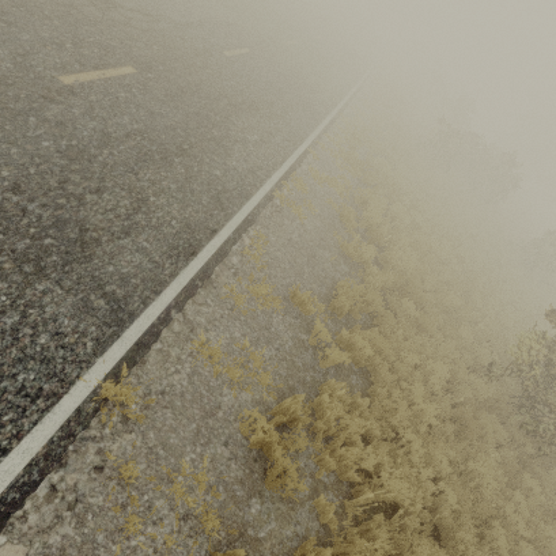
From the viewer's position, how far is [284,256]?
29.7ft

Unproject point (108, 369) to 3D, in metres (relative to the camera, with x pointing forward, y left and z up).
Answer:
(5.01, 1.86, -1.02)

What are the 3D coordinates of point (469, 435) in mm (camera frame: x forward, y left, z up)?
(8488, -3916, -3216)

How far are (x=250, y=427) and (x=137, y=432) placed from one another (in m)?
1.38

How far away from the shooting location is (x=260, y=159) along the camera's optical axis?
424 inches

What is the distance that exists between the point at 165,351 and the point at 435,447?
5.02m

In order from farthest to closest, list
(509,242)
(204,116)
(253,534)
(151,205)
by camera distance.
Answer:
1. (509,242)
2. (204,116)
3. (151,205)
4. (253,534)

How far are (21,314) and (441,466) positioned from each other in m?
6.78

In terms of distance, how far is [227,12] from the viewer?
1712cm

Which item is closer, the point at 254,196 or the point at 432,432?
the point at 432,432

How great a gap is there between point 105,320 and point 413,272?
352 inches

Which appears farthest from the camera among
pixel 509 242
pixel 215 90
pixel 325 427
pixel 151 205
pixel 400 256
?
pixel 509 242

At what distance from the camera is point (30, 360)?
4.55m

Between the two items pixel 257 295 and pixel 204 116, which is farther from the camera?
pixel 204 116

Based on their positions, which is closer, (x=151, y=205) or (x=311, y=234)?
(x=151, y=205)

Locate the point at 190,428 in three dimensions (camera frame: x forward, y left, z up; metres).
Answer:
(5.31, 1.02, -1.81)

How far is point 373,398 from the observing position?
7999mm

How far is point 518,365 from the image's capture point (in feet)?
33.4

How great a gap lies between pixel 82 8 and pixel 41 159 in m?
5.58

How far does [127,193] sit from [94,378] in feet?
10.4

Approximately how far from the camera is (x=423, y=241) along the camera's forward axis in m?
14.3

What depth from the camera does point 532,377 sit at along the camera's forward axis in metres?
10.6
